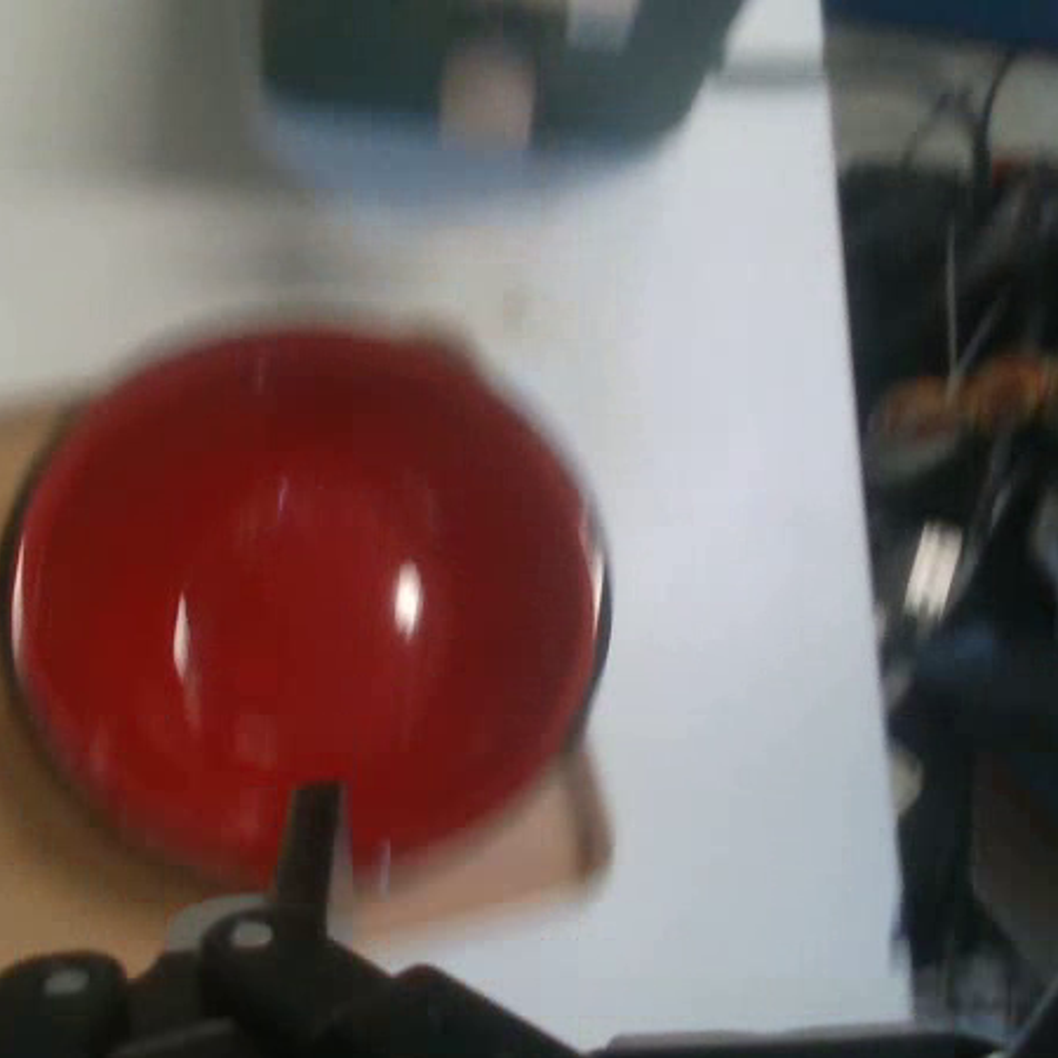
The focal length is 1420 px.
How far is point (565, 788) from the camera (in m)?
0.422
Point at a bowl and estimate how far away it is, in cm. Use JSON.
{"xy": [299, 563], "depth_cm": 41.5}
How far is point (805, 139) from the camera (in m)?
0.470
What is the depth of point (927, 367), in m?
0.769
